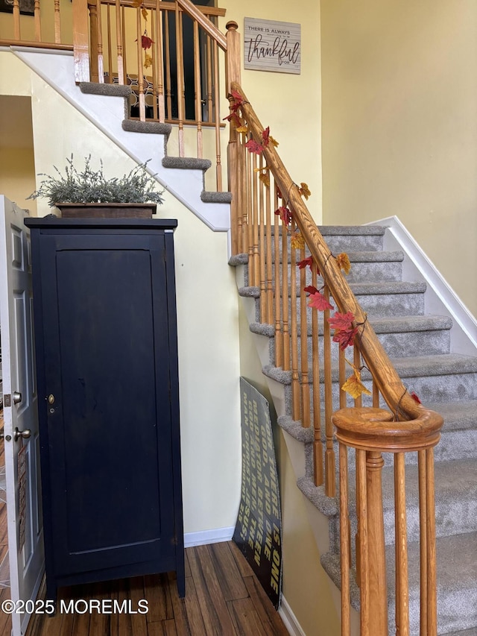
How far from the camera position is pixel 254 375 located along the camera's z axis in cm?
243

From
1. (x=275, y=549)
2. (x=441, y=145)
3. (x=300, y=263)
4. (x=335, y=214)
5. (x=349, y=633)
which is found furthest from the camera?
(x=335, y=214)

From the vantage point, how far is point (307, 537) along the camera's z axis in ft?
5.86

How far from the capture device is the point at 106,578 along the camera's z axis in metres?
2.06

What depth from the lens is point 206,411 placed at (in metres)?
2.62

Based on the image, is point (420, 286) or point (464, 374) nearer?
point (464, 374)

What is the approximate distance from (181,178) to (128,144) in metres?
0.33

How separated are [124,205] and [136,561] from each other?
167 centimetres

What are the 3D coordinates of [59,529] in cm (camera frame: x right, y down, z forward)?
(-80, 95, 197)

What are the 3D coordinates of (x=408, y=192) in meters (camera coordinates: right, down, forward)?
(1.09, -0.80, 2.83)

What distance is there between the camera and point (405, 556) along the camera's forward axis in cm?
95

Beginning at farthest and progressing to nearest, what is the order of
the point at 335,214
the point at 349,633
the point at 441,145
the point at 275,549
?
the point at 335,214
the point at 441,145
the point at 275,549
the point at 349,633

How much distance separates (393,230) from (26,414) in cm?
247

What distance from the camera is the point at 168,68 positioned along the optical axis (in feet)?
10.7

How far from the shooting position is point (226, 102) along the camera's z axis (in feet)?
12.6

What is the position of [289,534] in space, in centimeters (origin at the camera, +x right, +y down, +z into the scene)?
(23, 97, 198)

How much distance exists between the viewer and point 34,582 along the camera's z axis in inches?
83.7

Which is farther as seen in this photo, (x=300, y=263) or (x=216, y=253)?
(x=216, y=253)

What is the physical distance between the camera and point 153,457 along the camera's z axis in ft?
6.81

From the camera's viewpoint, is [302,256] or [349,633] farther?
[302,256]

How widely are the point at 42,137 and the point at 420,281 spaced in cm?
232

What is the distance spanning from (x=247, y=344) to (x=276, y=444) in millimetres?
611

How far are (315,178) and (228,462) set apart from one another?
266 centimetres
